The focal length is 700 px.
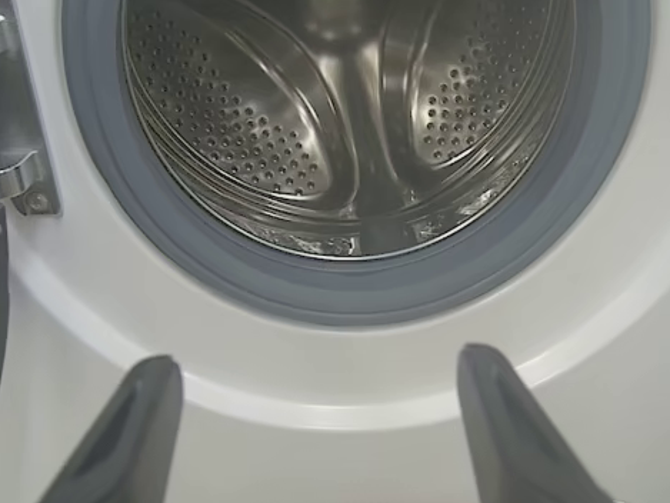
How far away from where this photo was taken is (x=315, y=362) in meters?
0.484

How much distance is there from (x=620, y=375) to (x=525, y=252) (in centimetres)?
11.4

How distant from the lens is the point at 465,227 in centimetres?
46.4

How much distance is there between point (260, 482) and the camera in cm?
50.9

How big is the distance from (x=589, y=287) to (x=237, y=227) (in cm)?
23.4

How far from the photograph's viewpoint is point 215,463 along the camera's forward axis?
498 millimetres

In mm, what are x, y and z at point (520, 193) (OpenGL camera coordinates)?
(116, 36, -447)

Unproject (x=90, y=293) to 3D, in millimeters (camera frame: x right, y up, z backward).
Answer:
(-153, -27, -445)

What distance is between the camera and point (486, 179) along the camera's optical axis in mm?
467

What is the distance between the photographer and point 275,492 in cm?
51.5

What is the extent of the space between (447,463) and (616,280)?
174mm

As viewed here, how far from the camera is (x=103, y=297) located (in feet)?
1.468

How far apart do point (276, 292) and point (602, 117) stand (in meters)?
0.226

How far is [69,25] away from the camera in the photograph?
36.6 centimetres

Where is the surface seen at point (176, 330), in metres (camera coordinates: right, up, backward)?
(-0.104, -0.052, -0.463)

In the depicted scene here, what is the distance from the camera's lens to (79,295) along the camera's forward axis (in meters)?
0.444

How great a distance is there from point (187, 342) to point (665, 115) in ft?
1.071

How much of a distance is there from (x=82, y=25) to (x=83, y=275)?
0.502ft
